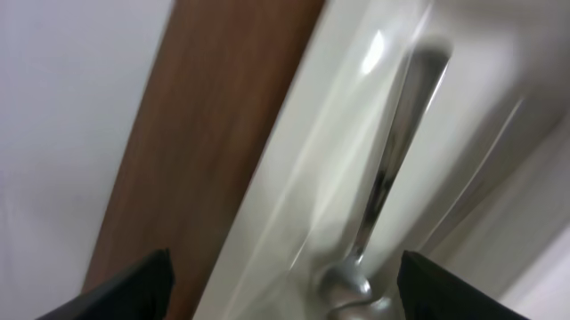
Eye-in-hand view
Prompt: In terms of distance to the camera, which is greater: the spot at pixel (110, 292) or the spot at pixel (255, 120)?
Response: the spot at pixel (255, 120)

Prompt: Say whether the spot at pixel (196, 180) is located less than 5 in from the camera that shot this. Return a boolean.
Response: false

Prompt: please estimate depth for the spot at pixel (283, 204)
Response: 5.9 in

Prompt: Let me know the depth of the spot at pixel (354, 253).
Response: 6.9 in

Prompt: Give me the range from the camera to the spot at pixel (157, 287).
Response: 3.3 in

Prompt: depth of the spot at pixel (93, 284)
Response: 13.8 in

